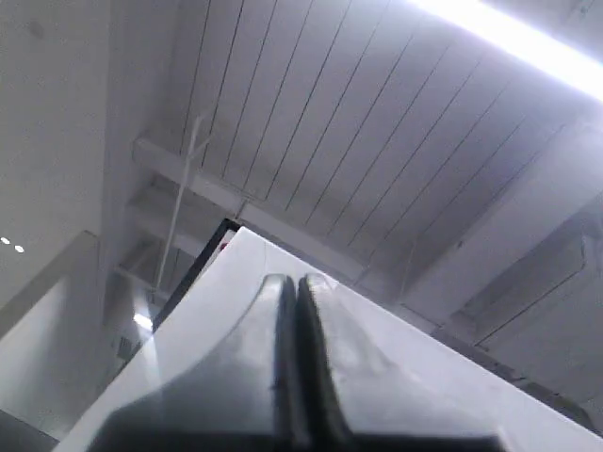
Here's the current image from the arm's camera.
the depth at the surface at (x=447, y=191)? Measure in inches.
91.3 in
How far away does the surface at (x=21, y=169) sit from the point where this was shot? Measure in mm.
2322 mm
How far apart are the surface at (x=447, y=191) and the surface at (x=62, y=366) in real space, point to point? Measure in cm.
302.5 cm
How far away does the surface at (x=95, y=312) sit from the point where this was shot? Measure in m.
3.590 m
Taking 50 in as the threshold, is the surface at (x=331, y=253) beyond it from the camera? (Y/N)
Y
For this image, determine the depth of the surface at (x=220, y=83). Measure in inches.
95.0 in
